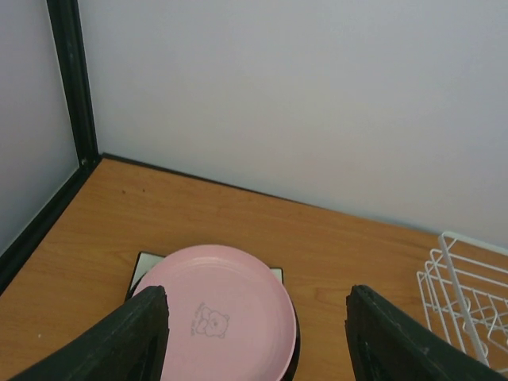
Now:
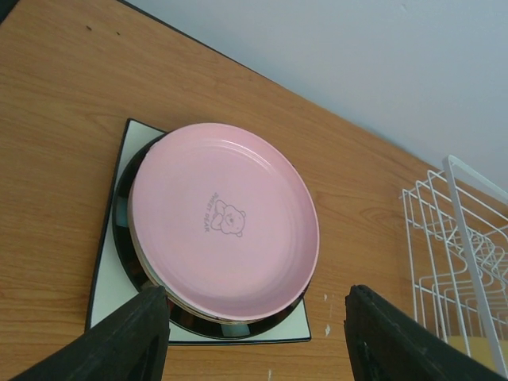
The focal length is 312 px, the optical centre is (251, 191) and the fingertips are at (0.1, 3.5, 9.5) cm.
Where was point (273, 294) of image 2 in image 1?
out of view
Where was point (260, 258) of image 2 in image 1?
[241, 356]
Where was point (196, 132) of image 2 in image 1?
[185, 255]
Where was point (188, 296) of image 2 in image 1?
out of view
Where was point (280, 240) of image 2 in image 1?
[262, 338]
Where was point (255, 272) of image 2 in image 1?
[235, 370]
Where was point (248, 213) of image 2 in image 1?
[231, 316]
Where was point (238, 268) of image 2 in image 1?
[219, 367]
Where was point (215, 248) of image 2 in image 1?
[199, 349]
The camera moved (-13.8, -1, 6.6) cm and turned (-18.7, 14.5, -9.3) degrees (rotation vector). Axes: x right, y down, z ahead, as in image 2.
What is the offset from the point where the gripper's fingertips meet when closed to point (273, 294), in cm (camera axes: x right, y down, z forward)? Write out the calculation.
Match in image 1: out of view, so can't triangulate
Depth: about 29.8 cm
Right of the camera = (x - centre x) * depth / focal length = (273 - 251) * 29.8 / 312 = 2.1 cm
Down from the camera = (y - centre y) * depth / focal length = (294 - 191) * 29.8 / 312 = 9.8 cm
From the fingertips = (right, down, depth) - fingertips = (2.1, 9.8, 29.8) - (0.1, 3.5, 9.5) = (2.0, 6.3, 20.3) cm
Between the fingers? no
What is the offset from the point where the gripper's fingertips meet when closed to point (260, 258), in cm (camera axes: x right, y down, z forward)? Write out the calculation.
Match in image 1: (241, 356)
Lens distortion: small
With the camera's turn undone = (241, 356) rotated by (18.7, -14.5, 9.3) degrees = (147, 236)
Parallax in x = 147 - 260 = -113 px
Pixels from centre = 147 - 251 = -104 px
Depth = (focal length * move right - pixels from centre * move ahead) / parallax = (312 * (-13.8) - (-104) * 6.6) / (-113) = (-4305.6 - (-686.4)) / (-113) = -3619.2 / (-113) = 32.0 cm
Right of the camera = (x - centre x) * depth / focal length = (260 - 251) * 32.0 / 312 = 0.9 cm
Down from the camera = (y - centre y) * depth / focal length = (258 - 191) * 32.0 / 312 = 6.9 cm
From the fingertips = (right, down, depth) - fingertips = (0.9, 6.9, 32.0) - (0.1, 3.5, 9.5) = (0.8, 3.4, 22.5) cm
Between the fingers? no
